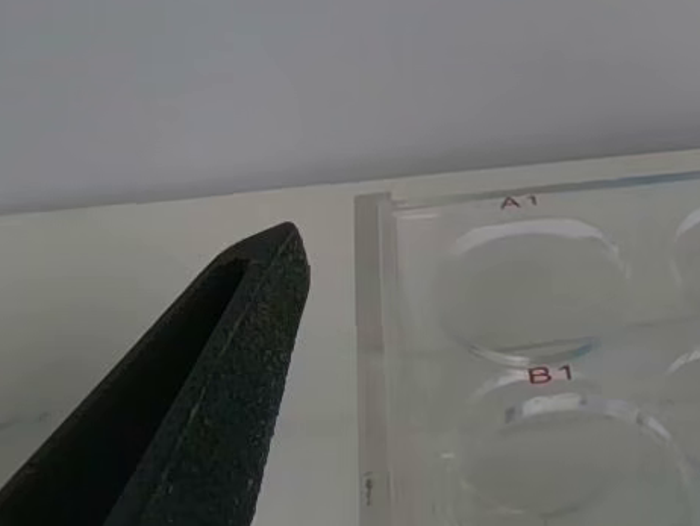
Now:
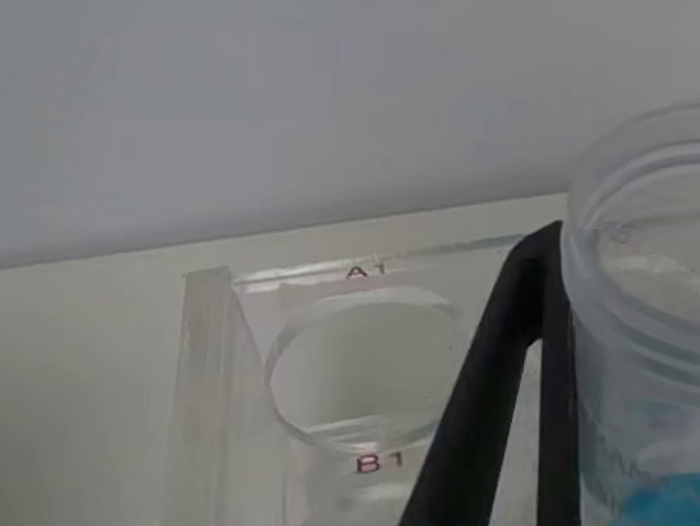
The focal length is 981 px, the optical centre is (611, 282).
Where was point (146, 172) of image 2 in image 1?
[259, 115]
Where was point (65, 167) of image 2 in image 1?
[184, 107]
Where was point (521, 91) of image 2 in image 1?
[622, 50]
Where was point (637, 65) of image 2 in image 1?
out of view
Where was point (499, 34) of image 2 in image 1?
out of view
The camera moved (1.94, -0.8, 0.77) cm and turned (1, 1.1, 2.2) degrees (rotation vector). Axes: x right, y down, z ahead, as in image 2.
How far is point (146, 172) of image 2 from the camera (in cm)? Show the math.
Match in image 1: (259, 115)
Lens distortion: small
Without the rotation = (259, 115) rotated by (-1, -1.1, -2.2) degrees = (233, 145)
Shift in x = 233 - 146 = 87 px
Pixels from centre = 233 - 611 = -378 px
Depth = (focal length * move right - pixels from centre * move ahead) / shift = (981 * 1.94 - (-378) * 0.77) / 87 = (1903.14 - (-291.06)) / 87 = 2194.2 / 87 = 25.2 cm
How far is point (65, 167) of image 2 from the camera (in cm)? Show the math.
Match in image 1: (184, 107)
Lens distortion: small
Without the rotation = (184, 107) rotated by (-1, -1.1, -2.2) degrees = (157, 140)
Shift in x = 157 - 65 = 92 px
Pixels from centre = 157 - 611 = -454 px
Depth = (focal length * move right - pixels from centre * move ahead) / shift = (981 * 1.94 - (-454) * 0.77) / 92 = (1903.14 - (-349.58)) / 92 = 2252.72 / 92 = 24.5 cm
